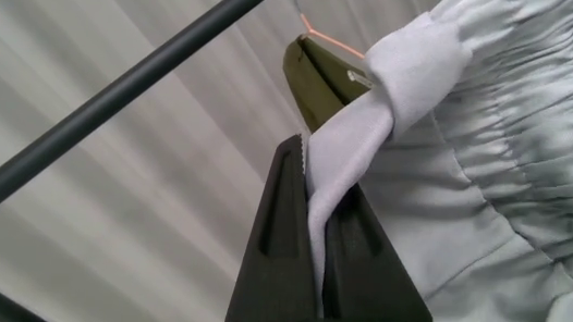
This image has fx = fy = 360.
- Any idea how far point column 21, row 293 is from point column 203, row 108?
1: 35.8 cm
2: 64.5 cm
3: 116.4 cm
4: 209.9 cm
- 2: 64.5 cm
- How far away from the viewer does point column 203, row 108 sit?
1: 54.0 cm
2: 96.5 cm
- 2: 96.5 cm
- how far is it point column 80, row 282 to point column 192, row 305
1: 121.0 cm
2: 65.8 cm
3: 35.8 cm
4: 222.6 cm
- 3: 35.8 cm
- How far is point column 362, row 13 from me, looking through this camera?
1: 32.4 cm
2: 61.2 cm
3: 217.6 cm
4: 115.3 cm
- 4: 115.3 cm
